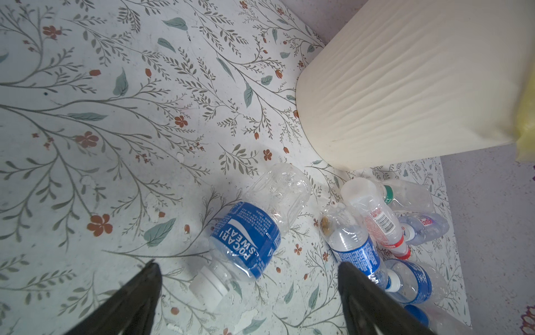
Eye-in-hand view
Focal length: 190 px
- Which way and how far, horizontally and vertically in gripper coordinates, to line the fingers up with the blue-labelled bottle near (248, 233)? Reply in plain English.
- Move the gripper 0.2 centimeters left and 4.2 centimeters down.
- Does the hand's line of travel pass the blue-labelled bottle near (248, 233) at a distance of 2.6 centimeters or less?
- No
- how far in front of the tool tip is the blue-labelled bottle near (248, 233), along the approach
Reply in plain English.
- 6.8 centimeters more.
